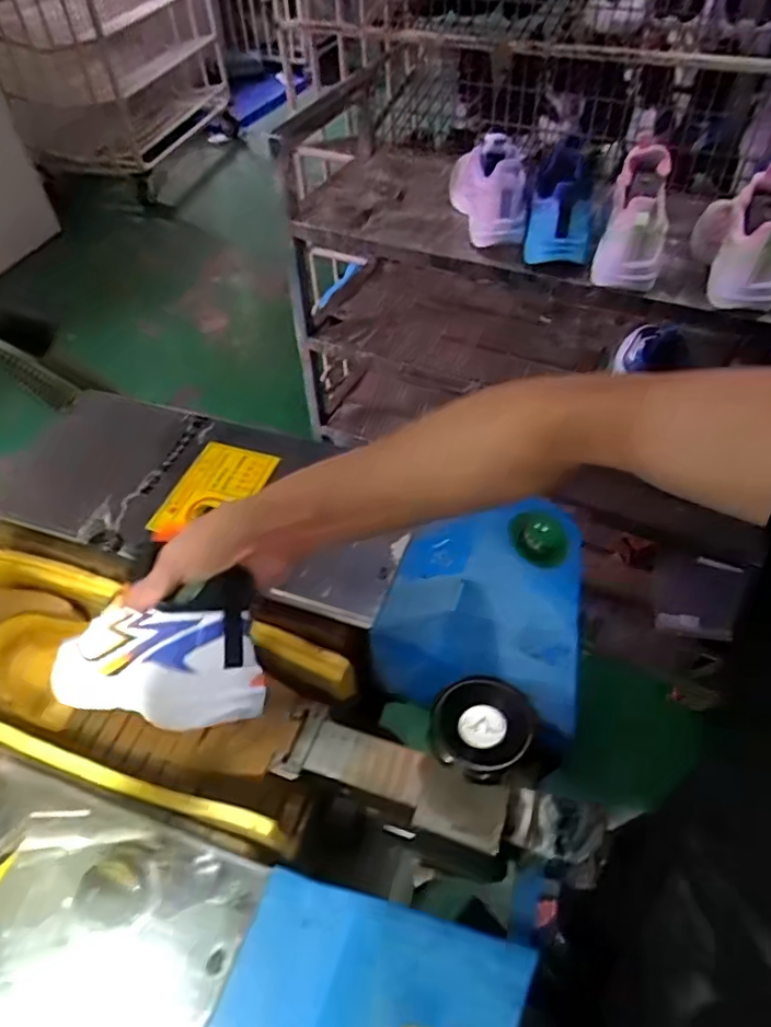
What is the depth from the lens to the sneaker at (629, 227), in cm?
82.5
